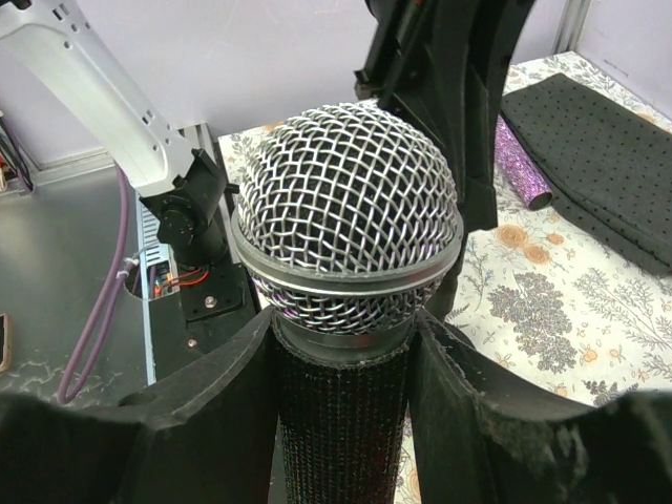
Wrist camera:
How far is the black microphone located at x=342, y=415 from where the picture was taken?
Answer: 11.3 cm
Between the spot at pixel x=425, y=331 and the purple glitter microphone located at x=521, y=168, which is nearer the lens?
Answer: The spot at pixel x=425, y=331
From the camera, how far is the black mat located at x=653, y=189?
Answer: 60.1 cm
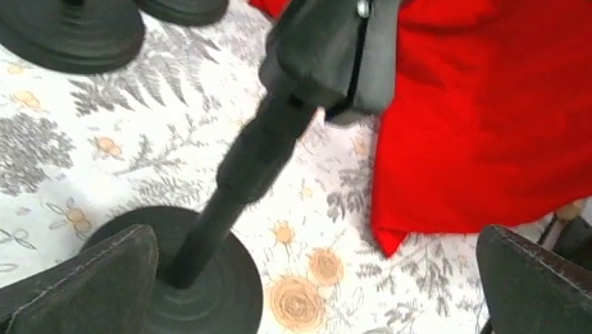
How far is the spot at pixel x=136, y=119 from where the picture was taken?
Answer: 39.7 cm
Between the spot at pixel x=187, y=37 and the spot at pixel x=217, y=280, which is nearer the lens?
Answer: The spot at pixel x=217, y=280
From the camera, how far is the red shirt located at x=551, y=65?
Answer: 54.3 cm
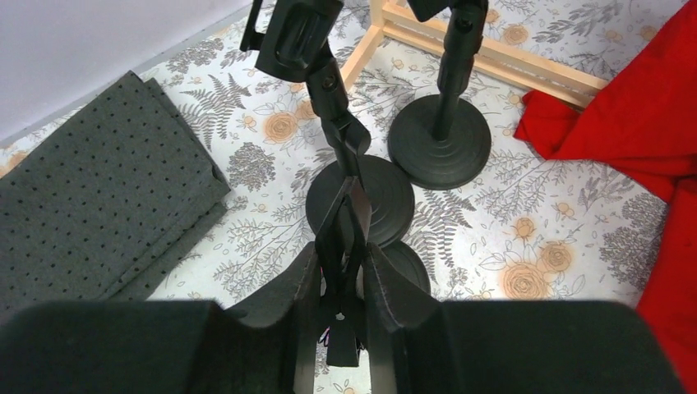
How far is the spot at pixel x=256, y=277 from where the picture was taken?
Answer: 37.3 cm
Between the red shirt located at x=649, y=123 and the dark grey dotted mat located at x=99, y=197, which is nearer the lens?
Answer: The red shirt
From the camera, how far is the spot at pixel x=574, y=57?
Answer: 39.8 cm
